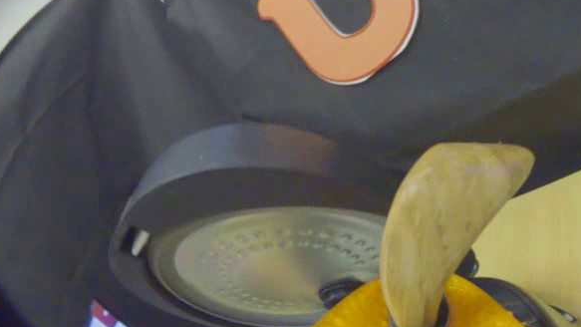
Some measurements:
Compute the depth of the spot at pixel column 452, row 152 in camera coordinates. Answer in a sentence.
The distance between the lens and the spot at pixel column 452, row 152 is 82 millimeters.

Compute the depth of the spot at pixel column 532, row 209 in camera coordinates. Answer in a sentence.
The distance between the lens and the spot at pixel column 532, row 209 is 425 millimeters.

Compute the depth of the spot at pixel column 481, row 16 in camera coordinates. Answer in a sentence.
The distance between the lens and the spot at pixel column 481, row 16 is 358 millimeters.

Compute the depth of the spot at pixel column 271, row 70 in camera coordinates. Answer in a sentence.
The distance between the lens and the spot at pixel column 271, row 70 is 748 millimeters.

Compute the depth of the spot at pixel column 533, row 8 in camera coordinates. Answer in a sentence.
The distance between the lens and the spot at pixel column 533, row 8 is 296 millimeters.

Compute the depth of the spot at pixel column 423, row 10 in camera coordinates. Answer in a sentence.
The distance between the lens and the spot at pixel column 423, row 10 is 416 millimeters.

